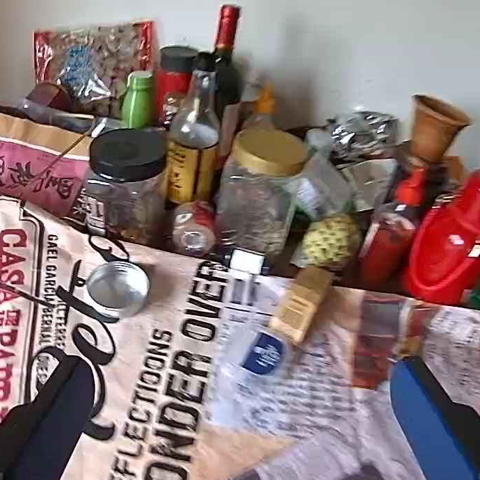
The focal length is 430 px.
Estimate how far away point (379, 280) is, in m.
0.561
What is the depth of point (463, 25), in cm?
58.5
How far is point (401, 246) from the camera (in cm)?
52.9
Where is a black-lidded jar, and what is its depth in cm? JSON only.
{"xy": [123, 184], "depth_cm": 43.9}
